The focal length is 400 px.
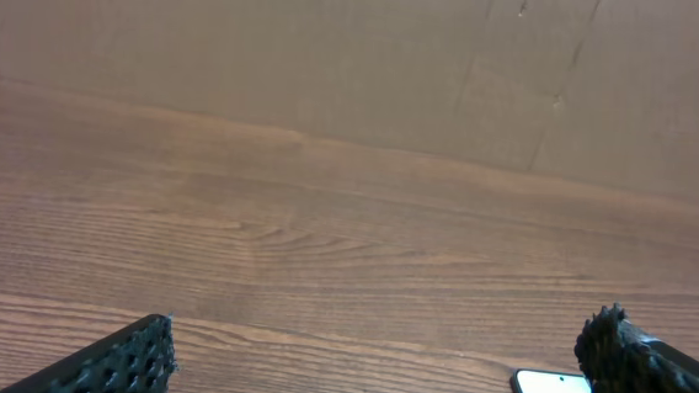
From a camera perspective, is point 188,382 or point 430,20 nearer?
point 188,382

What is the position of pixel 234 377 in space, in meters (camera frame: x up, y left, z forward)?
(-0.116, 0.074, 0.259)

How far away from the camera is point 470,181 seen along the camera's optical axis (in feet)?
1.86

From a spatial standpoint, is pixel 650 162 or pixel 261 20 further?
pixel 650 162

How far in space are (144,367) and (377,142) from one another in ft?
1.83

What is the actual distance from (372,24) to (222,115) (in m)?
0.26

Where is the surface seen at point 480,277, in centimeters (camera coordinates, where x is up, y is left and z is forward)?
(-8.0, -12.9, 38.7)

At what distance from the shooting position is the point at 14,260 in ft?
1.02

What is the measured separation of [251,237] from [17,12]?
486 mm

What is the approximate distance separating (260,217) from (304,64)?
26.5 cm

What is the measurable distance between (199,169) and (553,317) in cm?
40.2

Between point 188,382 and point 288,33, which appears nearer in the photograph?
point 188,382

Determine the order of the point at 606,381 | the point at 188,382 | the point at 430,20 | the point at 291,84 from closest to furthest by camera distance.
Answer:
the point at 606,381 → the point at 188,382 → the point at 430,20 → the point at 291,84

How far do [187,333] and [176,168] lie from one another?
0.786ft

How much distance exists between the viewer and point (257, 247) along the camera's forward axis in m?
0.37

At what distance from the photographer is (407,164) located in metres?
0.58

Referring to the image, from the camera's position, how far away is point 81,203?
0.38 m

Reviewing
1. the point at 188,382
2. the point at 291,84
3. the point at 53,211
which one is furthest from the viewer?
the point at 291,84

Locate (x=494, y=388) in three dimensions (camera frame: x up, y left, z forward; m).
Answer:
(-0.138, -0.104, 0.281)

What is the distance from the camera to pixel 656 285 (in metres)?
0.42

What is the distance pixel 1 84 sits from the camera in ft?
1.89

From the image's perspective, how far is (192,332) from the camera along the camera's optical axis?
28.3 centimetres

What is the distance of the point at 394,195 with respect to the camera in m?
0.50
